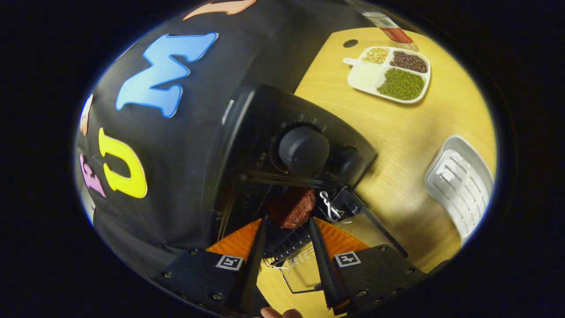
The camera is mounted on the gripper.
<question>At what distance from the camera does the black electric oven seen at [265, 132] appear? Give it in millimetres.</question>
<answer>Approximately 87 millimetres.</answer>
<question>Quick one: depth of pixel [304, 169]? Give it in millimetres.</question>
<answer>Approximately 97 millimetres.</answer>
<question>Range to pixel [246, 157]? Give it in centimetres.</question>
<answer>Approximately 9.2 centimetres.</answer>
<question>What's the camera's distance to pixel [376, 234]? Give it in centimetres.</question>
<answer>Approximately 12.7 centimetres.</answer>
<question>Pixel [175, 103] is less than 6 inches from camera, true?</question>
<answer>No.</answer>
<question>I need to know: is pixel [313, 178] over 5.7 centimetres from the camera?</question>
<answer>Yes.</answer>
